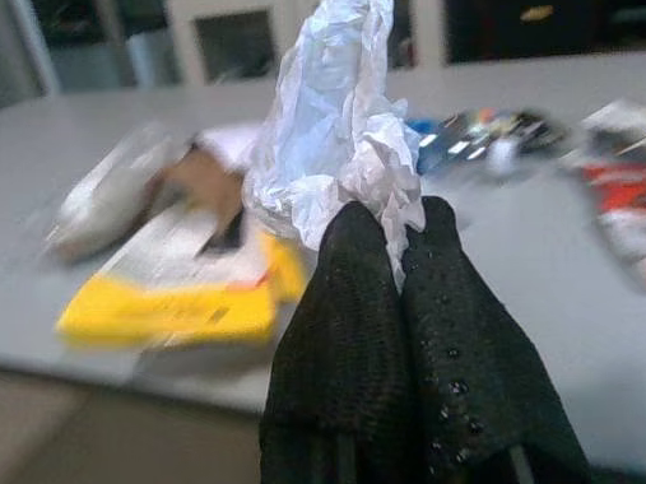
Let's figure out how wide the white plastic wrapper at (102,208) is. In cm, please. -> roughly 4.9 centimeters
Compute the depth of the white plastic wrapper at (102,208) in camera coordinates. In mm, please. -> Around 369 millimeters.
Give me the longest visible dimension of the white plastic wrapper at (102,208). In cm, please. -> It comes to about 11.7 centimeters.
